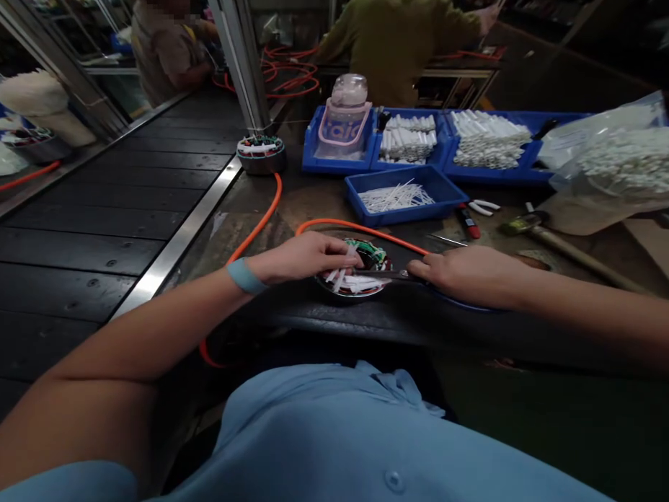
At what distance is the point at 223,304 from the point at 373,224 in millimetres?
326

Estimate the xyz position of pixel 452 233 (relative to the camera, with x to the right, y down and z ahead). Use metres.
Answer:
(0.225, -0.047, 0.466)

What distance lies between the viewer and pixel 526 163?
51.0cm

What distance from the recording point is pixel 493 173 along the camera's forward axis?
1.724 ft

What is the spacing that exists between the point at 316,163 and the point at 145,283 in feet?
1.569

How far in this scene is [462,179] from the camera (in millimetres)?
552

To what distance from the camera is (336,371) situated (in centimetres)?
38.7

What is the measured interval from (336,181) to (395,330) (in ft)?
1.462

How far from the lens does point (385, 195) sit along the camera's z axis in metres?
0.502

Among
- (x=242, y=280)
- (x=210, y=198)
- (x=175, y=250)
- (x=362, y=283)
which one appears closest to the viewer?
(x=242, y=280)

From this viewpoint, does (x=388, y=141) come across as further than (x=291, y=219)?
Yes

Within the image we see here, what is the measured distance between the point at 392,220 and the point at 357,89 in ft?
1.138

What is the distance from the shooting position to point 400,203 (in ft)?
1.621

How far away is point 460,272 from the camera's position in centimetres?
24.1

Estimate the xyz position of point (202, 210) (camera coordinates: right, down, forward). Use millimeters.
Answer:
(-299, -123, 478)

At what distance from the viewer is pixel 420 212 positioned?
1.445ft

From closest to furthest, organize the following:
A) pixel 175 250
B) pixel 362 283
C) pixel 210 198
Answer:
pixel 362 283
pixel 175 250
pixel 210 198

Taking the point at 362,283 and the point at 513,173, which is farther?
the point at 513,173

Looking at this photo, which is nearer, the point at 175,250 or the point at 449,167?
the point at 175,250

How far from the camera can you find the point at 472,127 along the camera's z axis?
0.484 m

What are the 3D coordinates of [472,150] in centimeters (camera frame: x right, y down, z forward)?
(27.9, -27.4, 49.0)

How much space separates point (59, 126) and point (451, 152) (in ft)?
3.441

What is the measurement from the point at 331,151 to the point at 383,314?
51.5 cm
